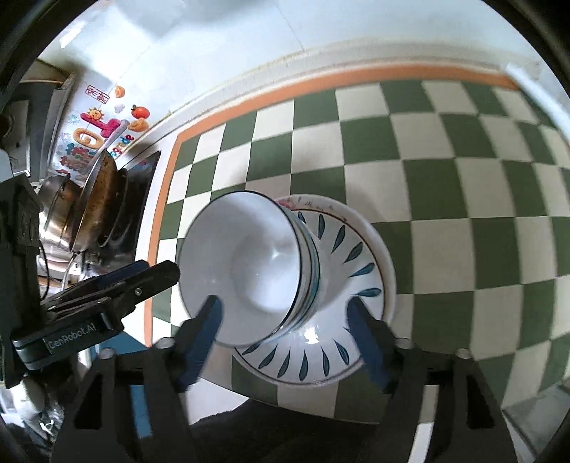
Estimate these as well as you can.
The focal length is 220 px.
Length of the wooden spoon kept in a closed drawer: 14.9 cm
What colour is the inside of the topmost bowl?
White

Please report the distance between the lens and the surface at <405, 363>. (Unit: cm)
6.0

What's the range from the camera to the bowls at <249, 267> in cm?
18.2

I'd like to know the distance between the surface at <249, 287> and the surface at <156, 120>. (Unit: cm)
57.5

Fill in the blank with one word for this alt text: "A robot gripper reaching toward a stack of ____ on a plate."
Bowls

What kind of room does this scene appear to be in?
A kitchen

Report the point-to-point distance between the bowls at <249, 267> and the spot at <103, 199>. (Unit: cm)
45.9

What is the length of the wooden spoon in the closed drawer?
The wooden spoon is 14.9 cm long.

